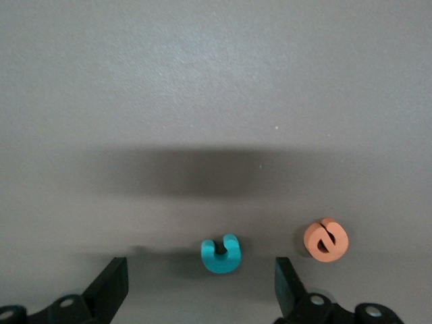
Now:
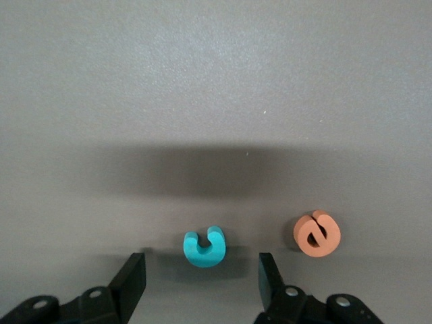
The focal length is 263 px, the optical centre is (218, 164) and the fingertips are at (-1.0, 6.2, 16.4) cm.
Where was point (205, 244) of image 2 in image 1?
[222, 251]
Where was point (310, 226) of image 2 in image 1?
[319, 233]
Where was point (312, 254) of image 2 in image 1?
[322, 260]
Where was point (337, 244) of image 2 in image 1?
[345, 249]
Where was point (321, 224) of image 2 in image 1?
[330, 231]
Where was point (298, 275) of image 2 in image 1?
[310, 278]
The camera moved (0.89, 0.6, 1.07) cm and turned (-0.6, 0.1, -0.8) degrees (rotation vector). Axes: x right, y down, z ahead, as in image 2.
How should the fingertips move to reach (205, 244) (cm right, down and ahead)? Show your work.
In image 1: (222, 251)
Lens distortion: small
Without the rotation = (222, 251) rotated by (0.6, -0.1, 0.8) degrees = (220, 248)
Disparity in x = 220 − 205 = 15 px
Pixels from centre = 220 − 218 = 2 px
Depth = (focal length × move right − pixels from centre × move ahead) ÷ disparity = (263 × 0.89 − 2 × 1.07) ÷ 15 = (234.07 − 2.14) ÷ 15 = 231.93 ÷ 15 = 15.5 cm
Right of the camera = (x − centre x) × depth ÷ focal length = (205 − 218) × 15.5 ÷ 263 = -0.8 cm
Down from the camera = (y − centre y) × depth ÷ focal length = (244 − 164) × 15.5 ÷ 263 = 4.7 cm
Offset = (right, down, depth) − fingertips = (-0.8, 4.7, 15.5) − (-1.0, 6.2, 16.4) = (0.2, -1.5, -0.9) cm
If I closed now, would that point be between the fingertips? maybe
